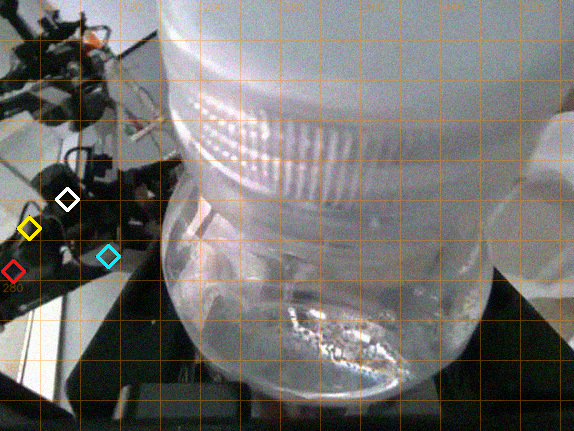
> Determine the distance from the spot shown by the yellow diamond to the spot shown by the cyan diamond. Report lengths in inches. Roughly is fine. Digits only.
6
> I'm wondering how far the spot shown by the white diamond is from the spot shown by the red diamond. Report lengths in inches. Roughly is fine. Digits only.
8
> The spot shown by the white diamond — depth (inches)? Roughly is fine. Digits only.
27
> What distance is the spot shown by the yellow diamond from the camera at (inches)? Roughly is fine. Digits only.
27
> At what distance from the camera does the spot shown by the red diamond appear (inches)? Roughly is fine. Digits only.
28
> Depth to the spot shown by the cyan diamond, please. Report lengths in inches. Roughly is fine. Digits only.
28
